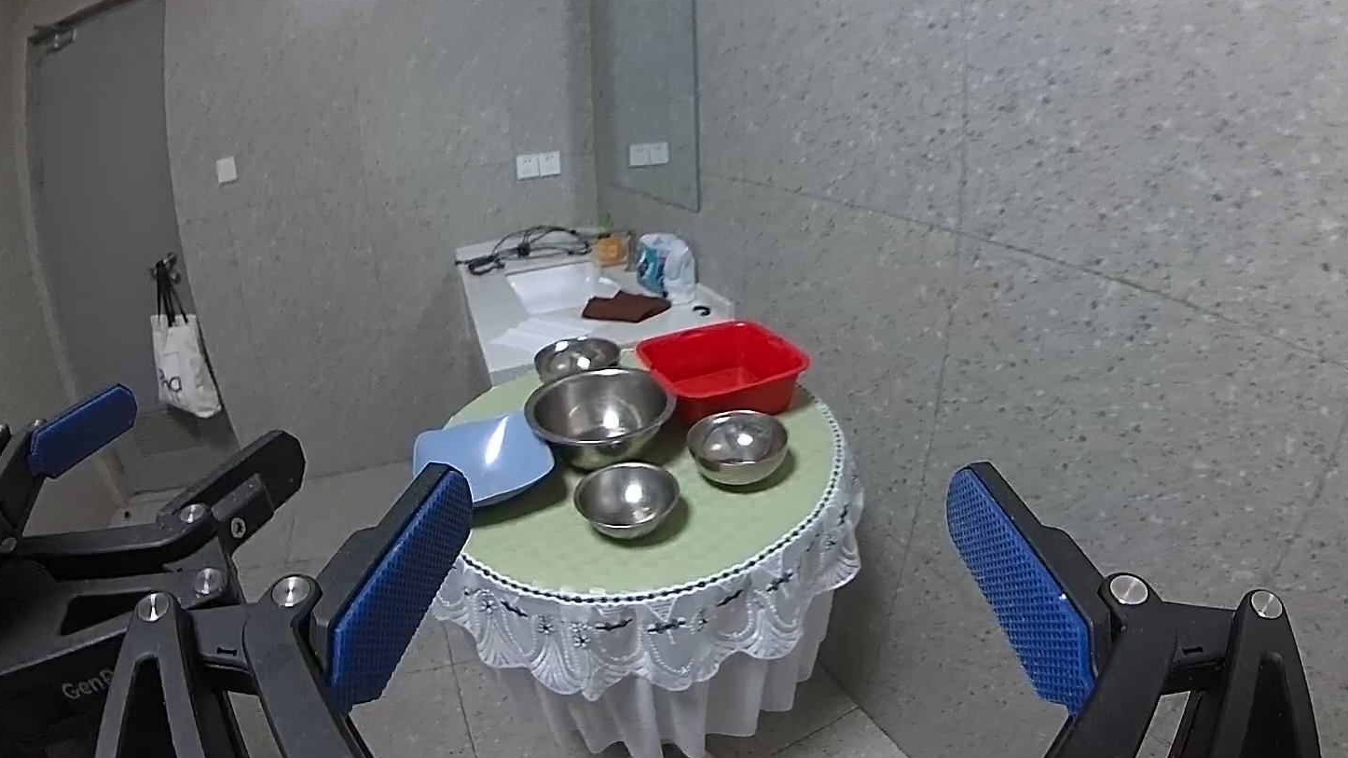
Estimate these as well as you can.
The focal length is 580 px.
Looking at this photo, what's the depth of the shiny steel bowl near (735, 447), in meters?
Roughly 0.703 meters.

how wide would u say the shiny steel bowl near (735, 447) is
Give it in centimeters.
Something like 12.1 centimeters.

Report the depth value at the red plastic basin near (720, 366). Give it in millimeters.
Approximately 985 millimeters.

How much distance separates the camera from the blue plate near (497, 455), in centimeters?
That's 69.6 centimeters.

